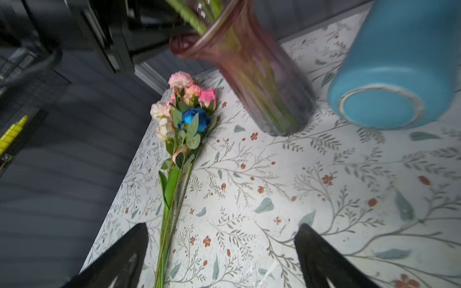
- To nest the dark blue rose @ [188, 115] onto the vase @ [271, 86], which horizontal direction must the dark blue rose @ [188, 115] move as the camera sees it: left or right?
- right
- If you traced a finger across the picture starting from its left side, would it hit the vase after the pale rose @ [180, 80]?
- yes
